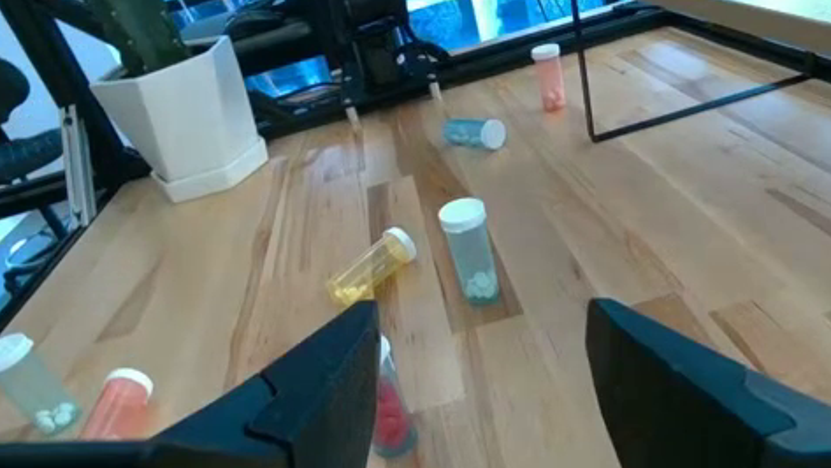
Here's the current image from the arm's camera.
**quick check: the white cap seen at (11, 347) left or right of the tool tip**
left

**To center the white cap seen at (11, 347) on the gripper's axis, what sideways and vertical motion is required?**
left by 25.4 cm; down by 12.2 cm

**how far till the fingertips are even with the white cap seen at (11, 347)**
17.8 cm

